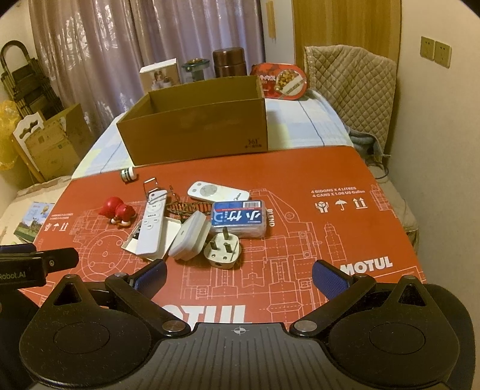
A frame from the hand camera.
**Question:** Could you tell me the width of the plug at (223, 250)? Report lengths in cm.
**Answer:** 4.6

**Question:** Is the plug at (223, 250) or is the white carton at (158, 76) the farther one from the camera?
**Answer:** white carton

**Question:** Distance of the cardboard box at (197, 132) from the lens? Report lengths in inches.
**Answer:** 17.7

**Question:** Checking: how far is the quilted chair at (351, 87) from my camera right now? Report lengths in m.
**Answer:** 0.708

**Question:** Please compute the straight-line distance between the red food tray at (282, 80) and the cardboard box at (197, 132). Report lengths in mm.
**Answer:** 413

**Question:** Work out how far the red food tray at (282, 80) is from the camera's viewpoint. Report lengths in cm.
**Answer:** 66.2

